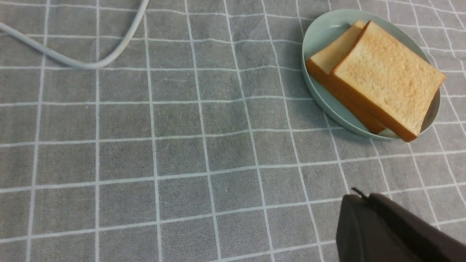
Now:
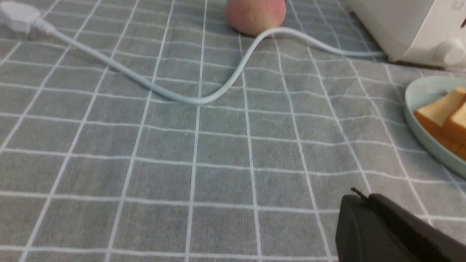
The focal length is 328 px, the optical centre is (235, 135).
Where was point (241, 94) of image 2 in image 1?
[143, 48]
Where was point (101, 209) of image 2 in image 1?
[14, 199]
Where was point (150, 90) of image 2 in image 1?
[44, 55]
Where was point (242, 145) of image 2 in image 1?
[144, 112]
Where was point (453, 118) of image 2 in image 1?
[336, 70]
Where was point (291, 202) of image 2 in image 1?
[187, 167]
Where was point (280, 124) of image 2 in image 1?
[182, 84]
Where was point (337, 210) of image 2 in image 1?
[225, 169]
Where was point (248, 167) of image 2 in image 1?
[150, 137]
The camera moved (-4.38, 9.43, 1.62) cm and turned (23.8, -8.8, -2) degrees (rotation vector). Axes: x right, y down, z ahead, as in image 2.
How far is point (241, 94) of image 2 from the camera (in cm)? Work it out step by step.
In image 1: (143, 48)
Lens distortion: small
Without the rotation = (143, 48) rotated by (-23.8, 8.8, 2) degrees = (198, 185)
Shift in y = 185 − 94 = 91 px
Pixels from centre = 185 − 135 = 50 px
Depth = (focal length × move down − pixels from centre × move ahead) ÷ shift = (328 × 9.43 − 50 × 1.62) ÷ 91 = (3093.04 − 81) ÷ 91 = 3012.04 ÷ 91 = 33.1 cm
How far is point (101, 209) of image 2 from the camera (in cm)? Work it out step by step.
In image 1: (14, 199)
Lens distortion: small
Without the rotation = (14, 199) rotated by (-23.8, 8.8, 2) degrees = (46, 340)
Shift in y = 340 − 209 = 131 px
Pixels from centre = 340 − 135 = 205 px
Depth = (focal length × move down − pixels from centre × move ahead) ÷ shift = (328 × 9.43 − 205 × 1.62) ÷ 131 = (3093.04 − 332.1) ÷ 131 = 2760.94 ÷ 131 = 21.1 cm
